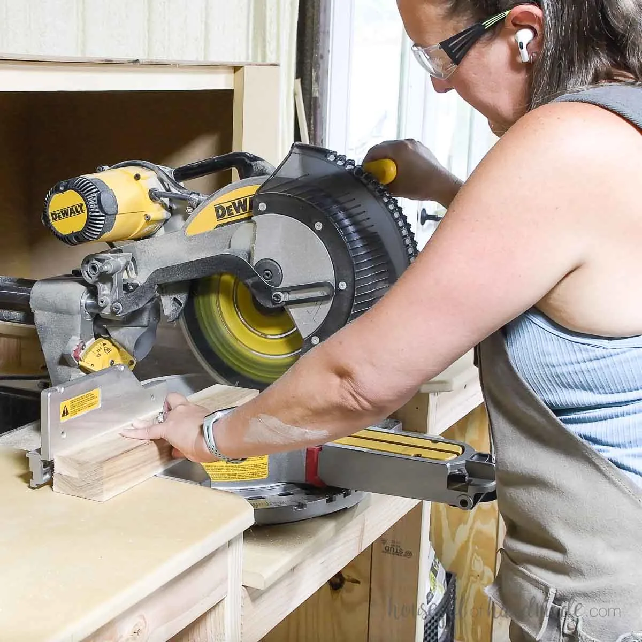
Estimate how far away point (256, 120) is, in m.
1.512
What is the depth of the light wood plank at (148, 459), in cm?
92.3
